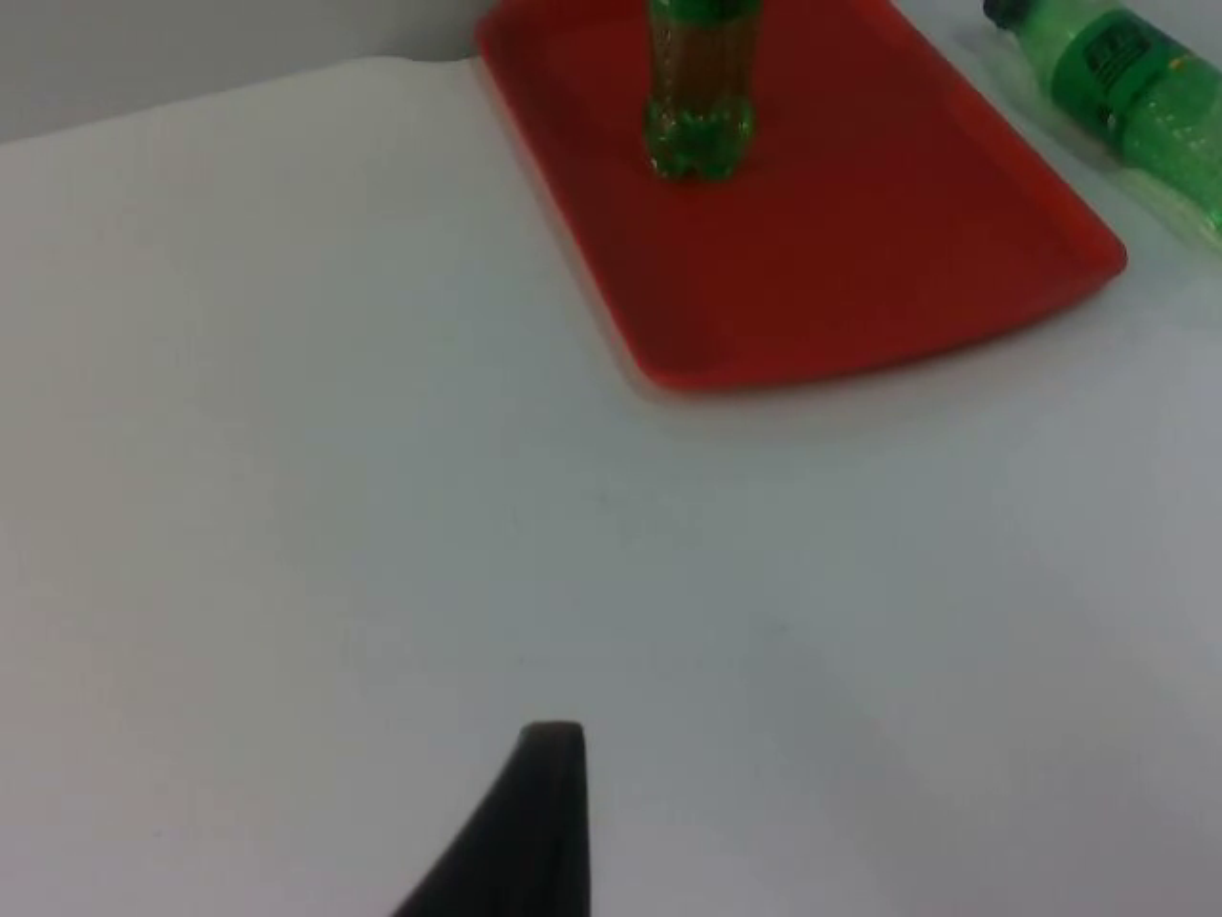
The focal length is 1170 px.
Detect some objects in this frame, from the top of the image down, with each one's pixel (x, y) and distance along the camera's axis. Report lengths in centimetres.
1. green plastic bottle: [1158, 104]; 61.3 cm
2. green plastic bottle: [699, 111]; 61.2 cm
3. red tray: [881, 211]; 62.5 cm

